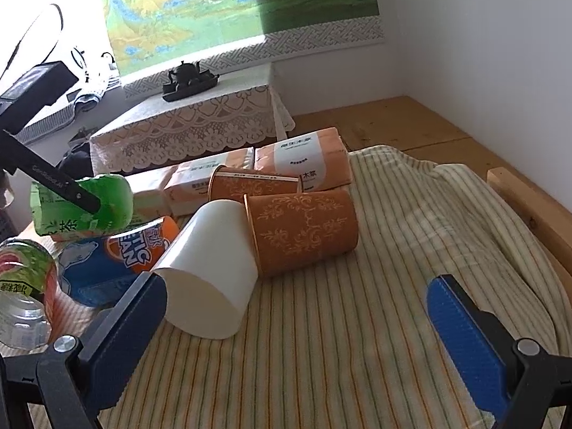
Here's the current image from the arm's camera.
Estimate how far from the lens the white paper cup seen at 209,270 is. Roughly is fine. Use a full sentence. Seen from the camera, the white paper cup seen at 209,270 lies at a depth of 20 cm.
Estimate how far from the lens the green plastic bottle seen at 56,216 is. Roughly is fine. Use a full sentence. Seen from the camera, the green plastic bottle seen at 56,216 lies at a depth of 28 cm.
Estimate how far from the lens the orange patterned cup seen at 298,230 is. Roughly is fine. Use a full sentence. Seen from the camera, the orange patterned cup seen at 298,230 lies at a depth of 25 cm.
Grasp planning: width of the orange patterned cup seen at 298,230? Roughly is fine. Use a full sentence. Edge to edge, the orange patterned cup seen at 298,230 spans 6 cm.
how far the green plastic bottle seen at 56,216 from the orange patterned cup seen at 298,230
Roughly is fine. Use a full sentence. A string stretched from the green plastic bottle seen at 56,216 to the orange patterned cup seen at 298,230 would measure 26 cm.
